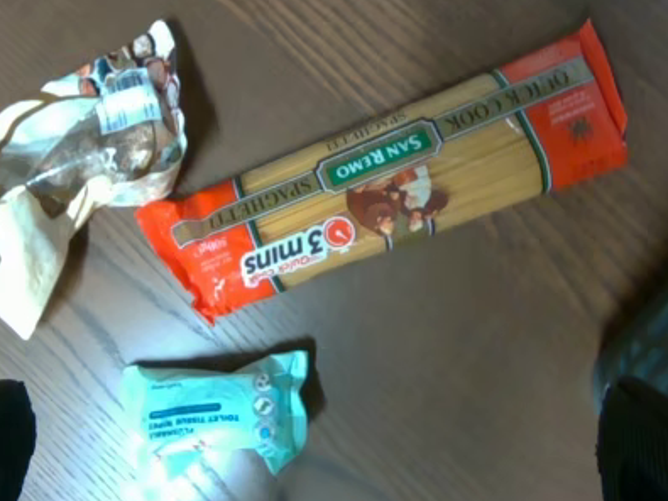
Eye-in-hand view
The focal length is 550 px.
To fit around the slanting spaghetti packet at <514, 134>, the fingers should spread 8.0 centimetres.
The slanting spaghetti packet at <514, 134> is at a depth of 33.9 centimetres.
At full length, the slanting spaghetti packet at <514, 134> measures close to 30.0 centimetres.
